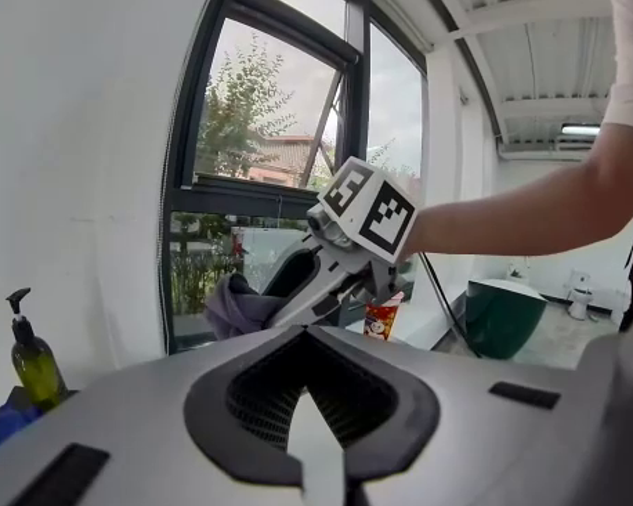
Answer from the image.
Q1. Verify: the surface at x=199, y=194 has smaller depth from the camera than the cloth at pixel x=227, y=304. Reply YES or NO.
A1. NO

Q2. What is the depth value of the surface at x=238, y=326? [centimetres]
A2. Around 18.4 centimetres

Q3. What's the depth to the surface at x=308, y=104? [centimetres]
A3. Around 80.2 centimetres

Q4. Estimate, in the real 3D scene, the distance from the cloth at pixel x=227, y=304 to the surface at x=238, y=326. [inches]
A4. Around 0.9 inches

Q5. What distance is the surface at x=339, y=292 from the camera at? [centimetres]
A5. Around 20.6 centimetres

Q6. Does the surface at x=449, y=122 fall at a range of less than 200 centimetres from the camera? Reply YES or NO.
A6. YES

